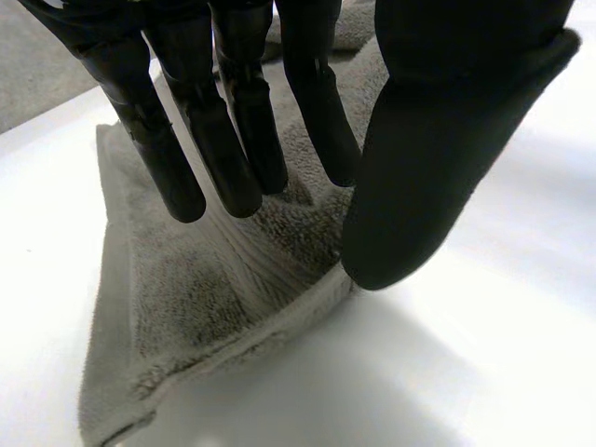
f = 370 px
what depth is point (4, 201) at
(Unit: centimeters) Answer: 34.5 cm
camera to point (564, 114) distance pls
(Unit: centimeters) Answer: 25.7 cm
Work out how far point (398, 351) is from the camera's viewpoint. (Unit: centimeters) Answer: 16.9 cm
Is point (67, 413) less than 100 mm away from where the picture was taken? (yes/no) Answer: No
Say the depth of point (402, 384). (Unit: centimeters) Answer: 15.9 cm
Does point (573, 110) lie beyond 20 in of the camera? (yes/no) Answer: No
